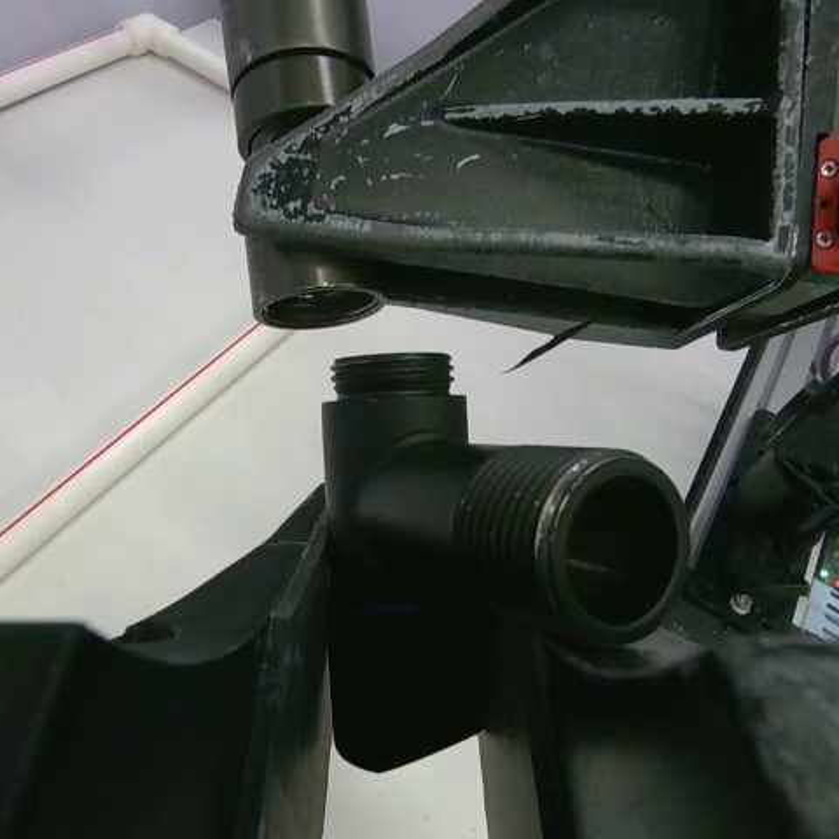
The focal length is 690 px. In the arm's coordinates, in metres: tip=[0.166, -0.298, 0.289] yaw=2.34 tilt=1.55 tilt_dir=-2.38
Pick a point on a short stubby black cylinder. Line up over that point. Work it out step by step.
Short stubby black cylinder: at (560, 537)
Where the gripper would land: (330, 776)
Gap right in the picture ≈ 0.005 m
Gap up in the picture ≈ -0.047 m (measured in the arm's xy plane; from this camera angle, the point appears above the landing spot)
Picture right, in the arm's axes = (cos(yaw), sin(yaw)) = (cos(2.34), sin(2.34)) = (-0.696, 0.718)
Picture up, in the arm's axes = (-sin(yaw), cos(yaw)) = (-0.718, -0.696)
Move = gap right * picture right + gap up * picture up = 0.005 * (-0.696, 0.718) + (-0.047) * (-0.718, -0.696) = (0.030, 0.036) m
Target = tip + move = (0.166, -0.298) + (0.030, 0.036) = (0.196, -0.262) m
Length of the move = sqrt(0.030^2 + 0.036^2) = 0.047 m
Lined up to begin with (within 0.02 m)? 0.047 >= 0.02, so no
